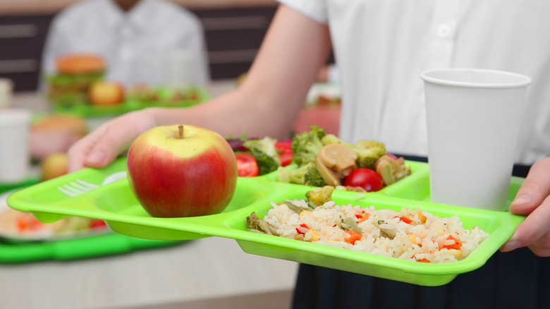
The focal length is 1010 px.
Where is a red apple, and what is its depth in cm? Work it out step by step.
Location: (182, 171)
Endpoints: (127, 164), (235, 179)
Size in the image = √((235 - 127)² + (179 - 164)²) = 109 px
Actual size ≈ 8.1 cm
Distance from the camera = focal length × actual size / size in the image = 1010 × 8.1 / 109 = 75.1 cm
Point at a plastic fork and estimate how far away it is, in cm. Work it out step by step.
Location: (87, 185)
Endpoints: (58, 190), (125, 175)
Size in the image = √((125 - 58)² + (190 - 175)²) = 69 px
Actual size ≈ 5.5 cm
Distance from the camera = focal length × actual size / size in the image = 1010 × 5.5 / 69 = 80.5 cm
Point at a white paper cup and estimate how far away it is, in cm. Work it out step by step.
Location: (473, 135)
Endpoints: (469, 207), (476, 70)
Size in the image = √((476 - 469)² + (207 - 70)²) = 137 px
Actual size ≈ 9.9 cm
Distance from the camera = focal length × actual size / size in the image = 1010 × 9.9 / 137 = 73.0 cm
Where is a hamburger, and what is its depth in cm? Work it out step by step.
Location: (75, 77)
Endpoints: (49, 98), (100, 56)
Size in the image = √((100 - 49)² + (98 - 56)²) = 66 px
Actual size ≈ 11.6 cm
Distance from the camera = focal length × actual size / size in the image = 1010 × 11.6 / 66 = 177.5 cm
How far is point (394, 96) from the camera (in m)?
0.934
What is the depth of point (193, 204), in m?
0.753
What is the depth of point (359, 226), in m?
0.691
